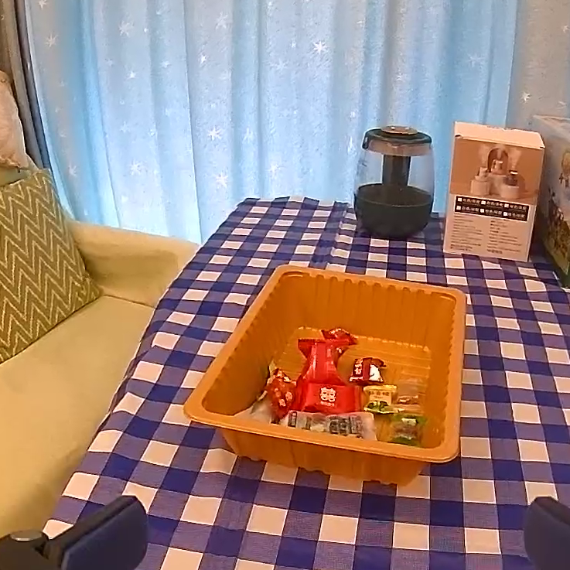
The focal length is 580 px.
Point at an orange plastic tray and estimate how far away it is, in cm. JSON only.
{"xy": [401, 323], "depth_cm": 63.7}
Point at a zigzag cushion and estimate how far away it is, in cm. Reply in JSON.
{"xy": [10, 261], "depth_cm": 114.7}
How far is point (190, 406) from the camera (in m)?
0.445
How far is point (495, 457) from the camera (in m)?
0.498
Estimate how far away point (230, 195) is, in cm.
130.3
